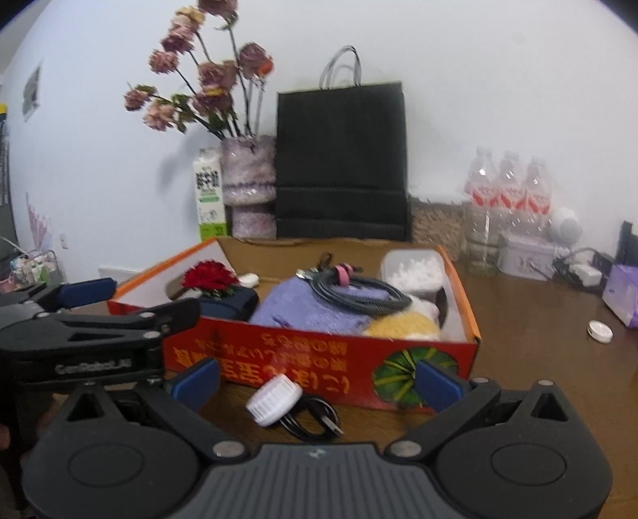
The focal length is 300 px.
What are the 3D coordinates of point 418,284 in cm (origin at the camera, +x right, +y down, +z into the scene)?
(10.2, 2.5, 29.9)

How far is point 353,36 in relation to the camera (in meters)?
0.54

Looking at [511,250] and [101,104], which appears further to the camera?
[101,104]

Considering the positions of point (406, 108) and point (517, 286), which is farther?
point (406, 108)

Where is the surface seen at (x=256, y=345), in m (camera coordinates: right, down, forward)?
(-0.045, 0.061, 0.207)

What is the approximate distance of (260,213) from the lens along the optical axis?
0.64 meters

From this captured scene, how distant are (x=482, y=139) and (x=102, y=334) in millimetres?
670

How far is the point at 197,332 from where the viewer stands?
0.22m

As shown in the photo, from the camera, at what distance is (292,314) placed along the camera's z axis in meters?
0.26

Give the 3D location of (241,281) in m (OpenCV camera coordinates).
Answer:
(-0.114, 0.032, 0.435)

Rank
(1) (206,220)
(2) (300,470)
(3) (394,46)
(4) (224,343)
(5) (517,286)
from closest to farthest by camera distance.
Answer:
(2) (300,470) → (4) (224,343) → (5) (517,286) → (3) (394,46) → (1) (206,220)

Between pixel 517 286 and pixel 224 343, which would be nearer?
pixel 224 343

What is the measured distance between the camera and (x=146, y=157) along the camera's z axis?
83.0 centimetres

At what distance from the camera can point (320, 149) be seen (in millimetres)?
547

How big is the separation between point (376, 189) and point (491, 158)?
25.5cm

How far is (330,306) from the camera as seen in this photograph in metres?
0.24

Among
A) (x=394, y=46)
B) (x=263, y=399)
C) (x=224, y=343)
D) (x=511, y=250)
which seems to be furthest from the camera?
(x=394, y=46)

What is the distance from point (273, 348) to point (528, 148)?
2.072 feet

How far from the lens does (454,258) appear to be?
0.53m

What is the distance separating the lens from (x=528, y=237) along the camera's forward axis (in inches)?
18.65

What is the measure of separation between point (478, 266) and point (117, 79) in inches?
49.31

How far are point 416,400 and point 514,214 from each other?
475 mm

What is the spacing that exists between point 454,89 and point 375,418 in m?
0.62
